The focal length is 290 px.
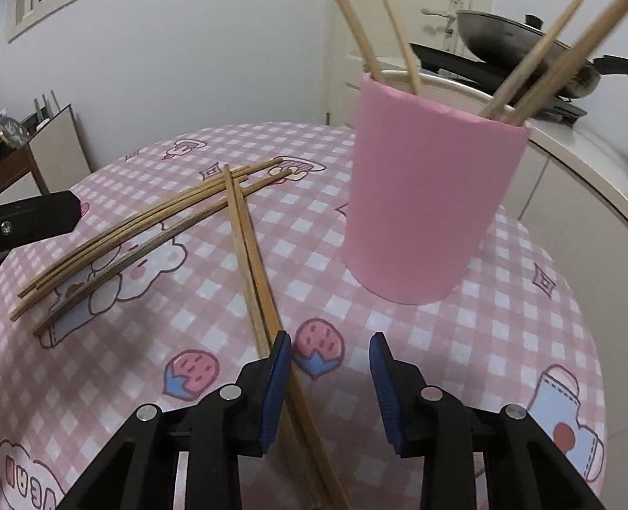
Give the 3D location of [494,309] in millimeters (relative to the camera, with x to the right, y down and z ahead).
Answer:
(111, 32, 149)

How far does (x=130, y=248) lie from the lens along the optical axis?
0.183 meters

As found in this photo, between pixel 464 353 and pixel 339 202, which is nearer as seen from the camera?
pixel 464 353

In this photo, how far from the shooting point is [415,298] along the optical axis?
149 millimetres

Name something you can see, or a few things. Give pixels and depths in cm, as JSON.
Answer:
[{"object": "pink cup", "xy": [427, 189], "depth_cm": 10.2}, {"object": "round pink checked table", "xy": [538, 337], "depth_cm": 13.2}]

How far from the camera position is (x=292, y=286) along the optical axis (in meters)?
0.162

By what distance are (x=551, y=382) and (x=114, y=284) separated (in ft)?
0.934

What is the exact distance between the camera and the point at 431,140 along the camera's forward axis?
0.088 metres

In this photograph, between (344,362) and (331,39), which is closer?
(344,362)

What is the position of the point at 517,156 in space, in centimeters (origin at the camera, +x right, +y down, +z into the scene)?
(8.0, -4.1, 8.8)

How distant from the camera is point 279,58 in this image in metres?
1.259

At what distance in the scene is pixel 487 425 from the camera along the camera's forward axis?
6.1cm

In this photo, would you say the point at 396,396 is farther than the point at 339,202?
No

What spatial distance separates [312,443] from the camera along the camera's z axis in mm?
100

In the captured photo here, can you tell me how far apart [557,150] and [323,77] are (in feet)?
4.985

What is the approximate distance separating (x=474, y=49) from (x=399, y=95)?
516 millimetres

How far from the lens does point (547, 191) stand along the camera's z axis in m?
0.256

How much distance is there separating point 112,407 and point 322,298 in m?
0.133
